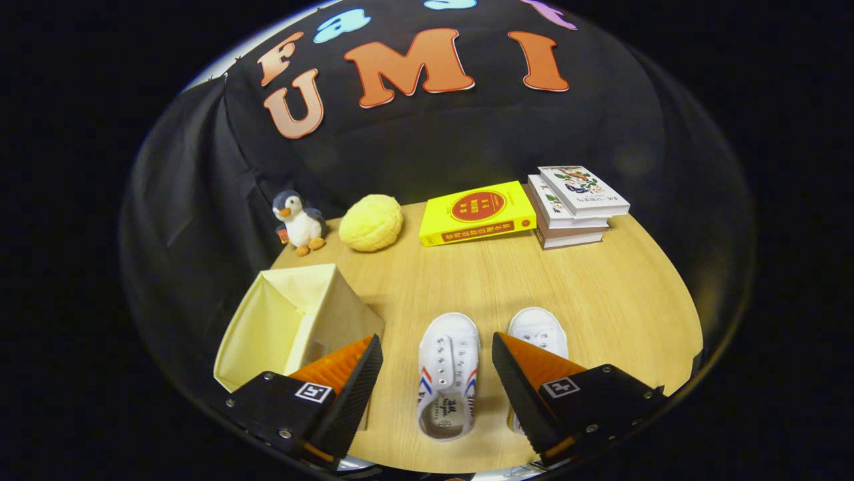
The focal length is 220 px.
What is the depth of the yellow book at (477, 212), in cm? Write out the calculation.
Physical size ≈ 26.4 cm
Opposite edges: (421, 222), (530, 203)
Size in the image = √((530 − 421)² + (222 − 203)²) = 111 px
Distance from the camera = focal length × physical size / size in the image = 220 × 26.4 / 111 = 52.3 cm
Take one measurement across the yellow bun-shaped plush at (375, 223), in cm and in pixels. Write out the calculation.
Physical size ≈ 15.9 cm
Opposite edges: (340, 223), (403, 223)
Size in the image = 403 − 340 = 63 px
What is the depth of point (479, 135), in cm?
60.3
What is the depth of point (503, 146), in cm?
61.4
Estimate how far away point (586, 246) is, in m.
0.405
